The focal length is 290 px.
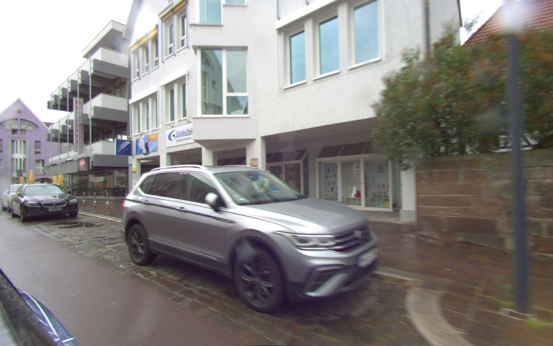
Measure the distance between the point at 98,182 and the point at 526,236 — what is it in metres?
30.3

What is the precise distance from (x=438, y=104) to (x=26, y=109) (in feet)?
189

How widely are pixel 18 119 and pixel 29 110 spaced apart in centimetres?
208

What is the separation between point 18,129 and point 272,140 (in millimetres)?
50733

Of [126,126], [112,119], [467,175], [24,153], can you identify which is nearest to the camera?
[467,175]

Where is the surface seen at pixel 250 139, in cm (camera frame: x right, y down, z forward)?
(-84, -121, 1116)

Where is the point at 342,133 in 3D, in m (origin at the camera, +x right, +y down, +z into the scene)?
(2.59, -1.37, 10.57)

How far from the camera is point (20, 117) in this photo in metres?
44.3

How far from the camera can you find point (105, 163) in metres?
21.9

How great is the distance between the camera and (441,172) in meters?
5.70

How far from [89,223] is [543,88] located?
13.4m

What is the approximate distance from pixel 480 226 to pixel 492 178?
0.87m

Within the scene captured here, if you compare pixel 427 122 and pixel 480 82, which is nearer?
pixel 480 82

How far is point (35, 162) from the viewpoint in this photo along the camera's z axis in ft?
148

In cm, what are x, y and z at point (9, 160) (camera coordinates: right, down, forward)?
(-3963, -168, 4326)

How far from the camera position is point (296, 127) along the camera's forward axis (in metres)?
9.83

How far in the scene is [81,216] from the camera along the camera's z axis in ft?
43.0

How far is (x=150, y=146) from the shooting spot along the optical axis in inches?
688

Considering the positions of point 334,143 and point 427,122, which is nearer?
point 427,122

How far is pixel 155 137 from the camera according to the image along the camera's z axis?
17.0 m

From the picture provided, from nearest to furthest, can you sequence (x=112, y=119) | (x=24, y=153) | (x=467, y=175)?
(x=467, y=175), (x=112, y=119), (x=24, y=153)

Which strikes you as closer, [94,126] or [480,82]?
[480,82]

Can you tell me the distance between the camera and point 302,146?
1300cm
